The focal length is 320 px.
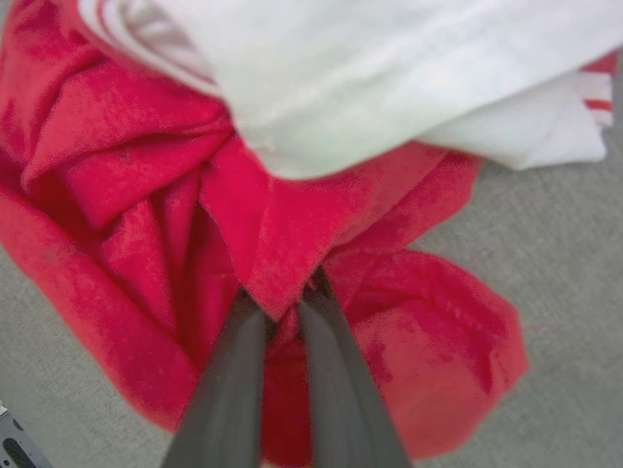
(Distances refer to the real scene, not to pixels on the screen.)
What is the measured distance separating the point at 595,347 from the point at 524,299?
0.038 metres

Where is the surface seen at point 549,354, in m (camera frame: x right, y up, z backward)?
(0.093, -0.047, -0.130)

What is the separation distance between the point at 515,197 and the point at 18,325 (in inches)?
8.27

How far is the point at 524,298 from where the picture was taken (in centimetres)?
12.6

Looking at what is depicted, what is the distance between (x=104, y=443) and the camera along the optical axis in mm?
132

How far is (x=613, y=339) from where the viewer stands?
0.432ft

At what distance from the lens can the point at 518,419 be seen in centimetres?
13.3

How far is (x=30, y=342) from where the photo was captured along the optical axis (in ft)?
0.411

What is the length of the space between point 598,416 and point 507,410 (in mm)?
41

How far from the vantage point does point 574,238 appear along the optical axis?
0.411 ft

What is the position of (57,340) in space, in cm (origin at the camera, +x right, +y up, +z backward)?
(-10.9, -4.6, -12.5)

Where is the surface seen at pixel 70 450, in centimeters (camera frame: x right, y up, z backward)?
(-11.2, -10.1, -13.4)

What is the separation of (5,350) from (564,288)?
0.237 m

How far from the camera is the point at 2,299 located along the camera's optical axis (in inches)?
4.82

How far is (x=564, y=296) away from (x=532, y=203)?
1.54 inches

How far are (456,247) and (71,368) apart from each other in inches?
6.56

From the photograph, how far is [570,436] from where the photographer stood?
13.6 cm

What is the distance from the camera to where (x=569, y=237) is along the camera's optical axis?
12.5 cm
